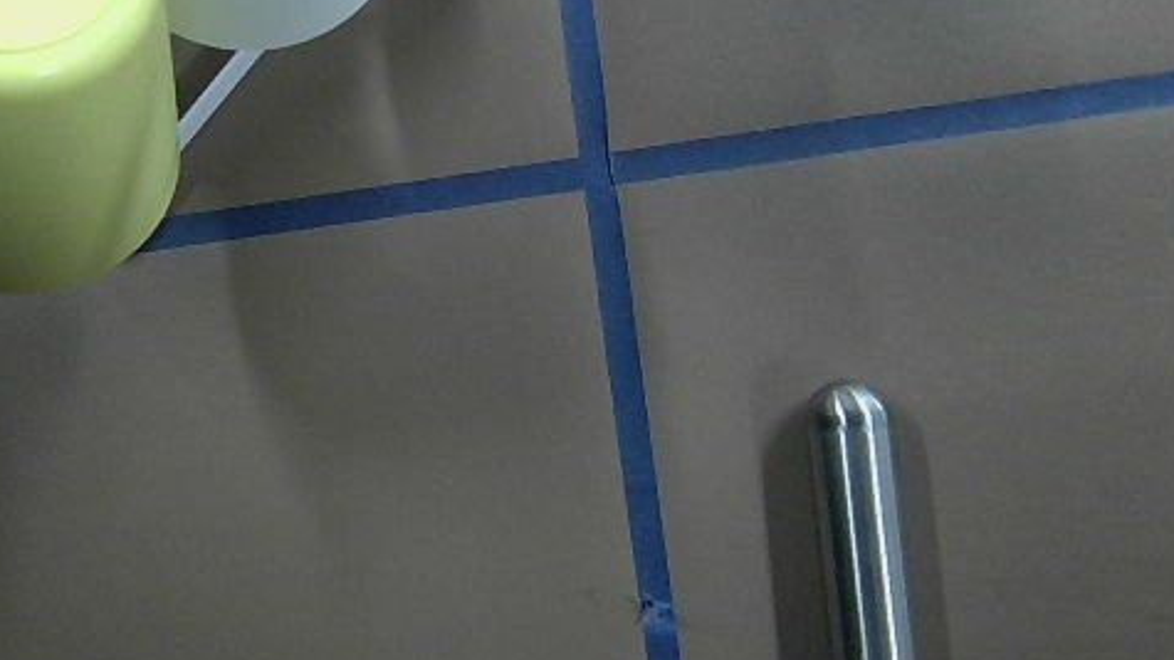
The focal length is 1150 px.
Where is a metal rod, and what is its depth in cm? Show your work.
Pixel: (856, 458)
Edges: (846, 641), (910, 634)
Size in the image = sqrt((910 - 846)^2 + (641 - 634)^2) = 64 px
Physical size: about 1.7 cm
Depth = focal length * physical size / size in the image = 1150 * 1.7 / 64 = 30.5 cm
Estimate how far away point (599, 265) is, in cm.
34.4
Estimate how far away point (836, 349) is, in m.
0.34
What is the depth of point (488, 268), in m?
0.35
